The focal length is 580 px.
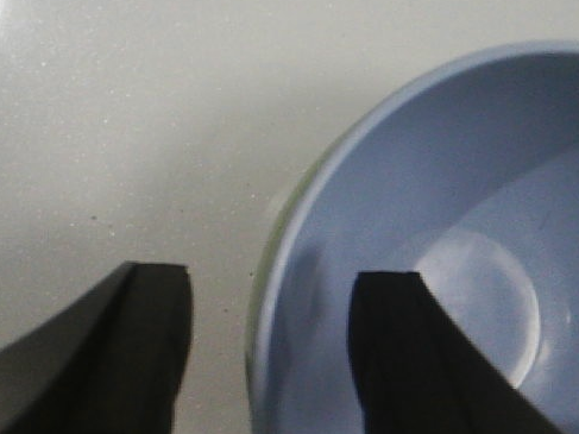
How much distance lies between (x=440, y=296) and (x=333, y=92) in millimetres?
72

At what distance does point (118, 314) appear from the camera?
0.097m

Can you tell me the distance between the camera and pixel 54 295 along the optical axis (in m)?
0.182

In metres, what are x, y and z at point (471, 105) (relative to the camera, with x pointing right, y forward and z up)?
(0.045, 0.143, 0.028)

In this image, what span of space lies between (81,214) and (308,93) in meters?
0.082

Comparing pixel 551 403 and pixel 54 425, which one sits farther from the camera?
pixel 551 403

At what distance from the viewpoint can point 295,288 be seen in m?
0.137

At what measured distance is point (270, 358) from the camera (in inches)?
4.68

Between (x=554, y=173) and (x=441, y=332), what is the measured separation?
0.089m

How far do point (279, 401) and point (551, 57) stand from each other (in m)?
0.095

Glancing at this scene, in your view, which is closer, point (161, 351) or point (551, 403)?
point (161, 351)

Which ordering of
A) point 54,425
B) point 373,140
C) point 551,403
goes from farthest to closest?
point 551,403 → point 373,140 → point 54,425

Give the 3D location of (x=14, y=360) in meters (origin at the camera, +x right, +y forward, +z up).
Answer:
(-0.037, 0.079, -0.019)

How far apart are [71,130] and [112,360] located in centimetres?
11.6

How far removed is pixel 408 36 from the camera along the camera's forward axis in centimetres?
19.2

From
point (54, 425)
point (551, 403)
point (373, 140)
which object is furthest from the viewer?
point (551, 403)

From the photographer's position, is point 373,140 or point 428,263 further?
point 428,263

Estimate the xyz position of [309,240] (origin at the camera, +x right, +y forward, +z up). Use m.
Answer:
(0.005, 0.136, -0.005)

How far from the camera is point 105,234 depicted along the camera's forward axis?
0.600ft

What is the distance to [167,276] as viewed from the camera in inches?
4.30

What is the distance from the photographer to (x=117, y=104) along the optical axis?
0.184m

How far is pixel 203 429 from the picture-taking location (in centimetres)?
18.5
